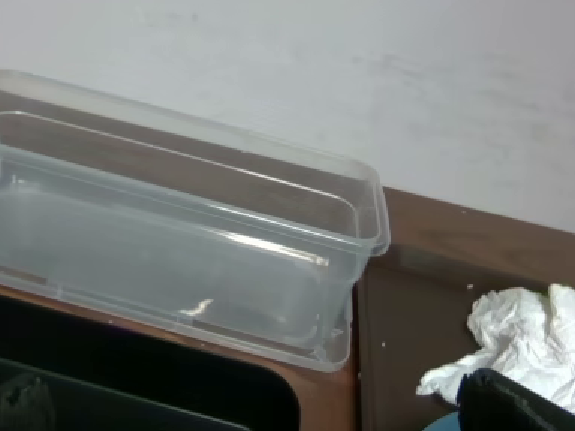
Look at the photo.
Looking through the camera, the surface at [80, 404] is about 261 millimetres away.
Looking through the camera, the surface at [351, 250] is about 292 millimetres away.
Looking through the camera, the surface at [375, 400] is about 321 millimetres away.
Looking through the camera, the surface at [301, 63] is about 570 millimetres away.
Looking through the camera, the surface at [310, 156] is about 394 millimetres away.
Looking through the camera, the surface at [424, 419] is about 316 millimetres away.
